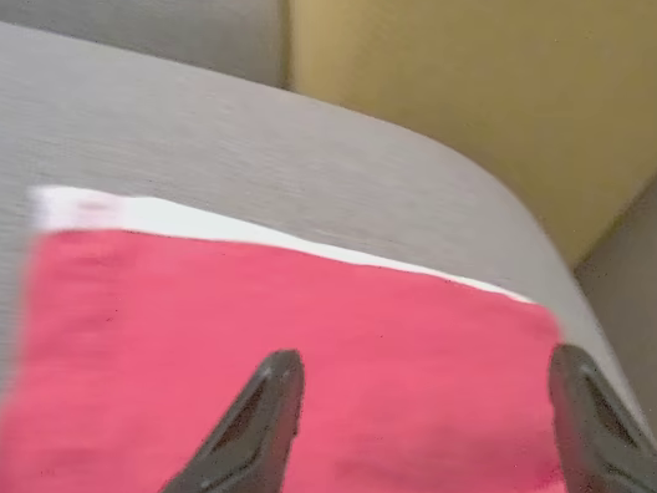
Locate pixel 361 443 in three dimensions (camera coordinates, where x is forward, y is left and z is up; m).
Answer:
(0.172, -0.009, -0.057)

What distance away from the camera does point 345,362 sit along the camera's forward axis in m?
0.189

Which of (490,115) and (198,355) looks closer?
(198,355)

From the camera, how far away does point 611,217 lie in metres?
0.542

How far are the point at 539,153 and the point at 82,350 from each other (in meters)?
0.387

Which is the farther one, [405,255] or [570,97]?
[570,97]

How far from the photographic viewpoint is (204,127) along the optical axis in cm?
27.4

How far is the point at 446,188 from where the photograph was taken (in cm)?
31.6

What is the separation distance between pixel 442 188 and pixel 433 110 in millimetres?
131

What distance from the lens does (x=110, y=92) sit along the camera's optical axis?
10.60 inches

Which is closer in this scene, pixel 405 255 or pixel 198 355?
pixel 198 355

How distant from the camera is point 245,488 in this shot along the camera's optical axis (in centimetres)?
8.2

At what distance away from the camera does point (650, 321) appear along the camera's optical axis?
1.634 feet

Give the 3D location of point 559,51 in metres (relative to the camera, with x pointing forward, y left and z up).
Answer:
(0.405, -0.152, 0.129)

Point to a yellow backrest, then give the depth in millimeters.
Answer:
(550, 5), 382 millimeters

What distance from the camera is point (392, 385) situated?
0.187 metres

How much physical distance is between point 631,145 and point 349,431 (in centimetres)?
40.7

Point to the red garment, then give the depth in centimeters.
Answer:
(116, 379), 16.6 centimeters

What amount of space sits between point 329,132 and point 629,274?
13.82 inches
